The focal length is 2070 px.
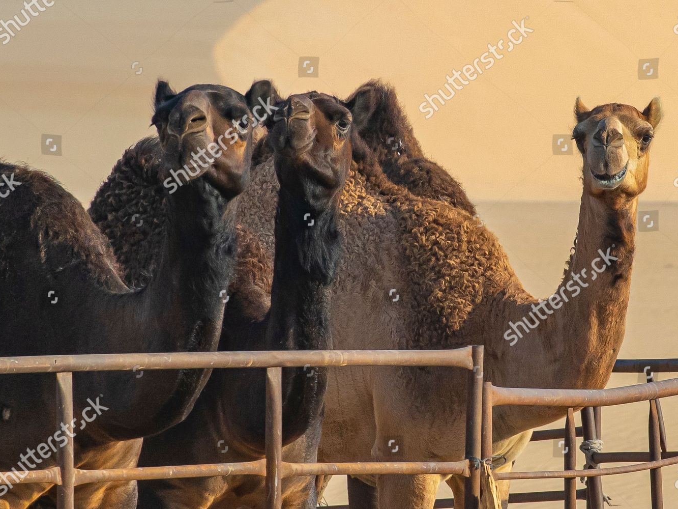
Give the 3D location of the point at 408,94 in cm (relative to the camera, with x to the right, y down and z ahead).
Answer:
(203, -466, 6017)

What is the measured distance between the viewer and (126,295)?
303 inches

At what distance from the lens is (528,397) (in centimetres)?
719

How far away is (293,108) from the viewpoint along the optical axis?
23.0 ft

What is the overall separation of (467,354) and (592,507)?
119 inches

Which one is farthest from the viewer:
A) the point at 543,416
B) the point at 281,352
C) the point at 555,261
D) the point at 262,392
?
the point at 555,261

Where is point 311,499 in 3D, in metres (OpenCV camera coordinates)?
(-0.12, 1.06, 8.93)

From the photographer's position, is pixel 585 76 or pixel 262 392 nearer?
pixel 262 392

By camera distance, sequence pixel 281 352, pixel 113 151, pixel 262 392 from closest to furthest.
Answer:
pixel 281 352
pixel 262 392
pixel 113 151

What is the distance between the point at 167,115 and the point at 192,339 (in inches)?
29.2

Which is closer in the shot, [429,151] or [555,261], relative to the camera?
[555,261]

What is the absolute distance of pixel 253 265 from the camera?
9670mm

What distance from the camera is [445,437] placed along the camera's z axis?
1159 centimetres

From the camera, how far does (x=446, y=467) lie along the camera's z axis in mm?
6990

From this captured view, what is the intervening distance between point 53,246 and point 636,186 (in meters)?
3.06

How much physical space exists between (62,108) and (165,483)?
51608 millimetres

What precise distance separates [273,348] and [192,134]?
1249 mm

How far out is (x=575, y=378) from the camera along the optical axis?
10.4 m

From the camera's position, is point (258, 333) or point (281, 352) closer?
point (281, 352)

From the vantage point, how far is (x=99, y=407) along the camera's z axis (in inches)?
287

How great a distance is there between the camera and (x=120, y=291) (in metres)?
8.14

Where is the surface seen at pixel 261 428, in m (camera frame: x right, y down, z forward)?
(-0.29, 0.64, 7.61)

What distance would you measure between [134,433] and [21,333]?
952 mm
